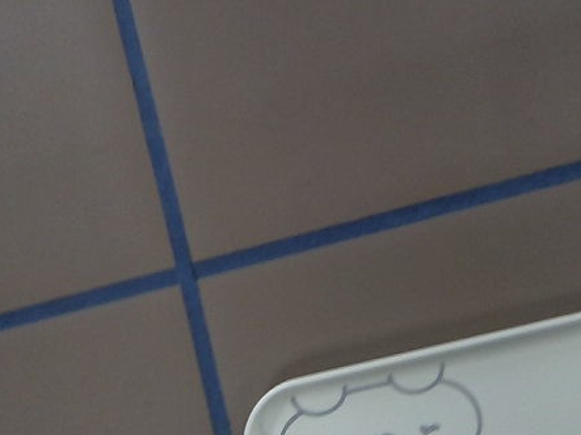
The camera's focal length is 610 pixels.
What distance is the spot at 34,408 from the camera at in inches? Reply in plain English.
Roughly 15 inches from the viewpoint.
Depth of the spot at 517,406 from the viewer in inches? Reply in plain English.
Close to 13 inches.
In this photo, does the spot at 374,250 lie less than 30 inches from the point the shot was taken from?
yes
